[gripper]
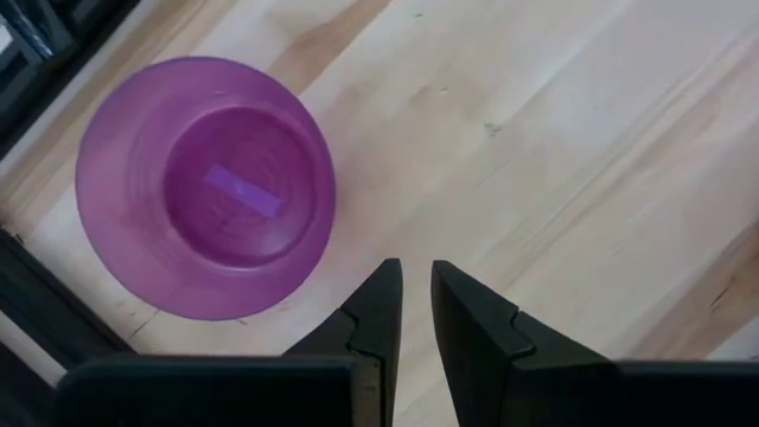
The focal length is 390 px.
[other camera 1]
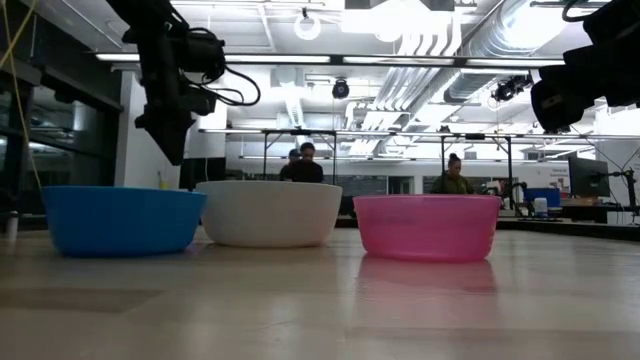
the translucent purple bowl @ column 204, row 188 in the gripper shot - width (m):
0.155
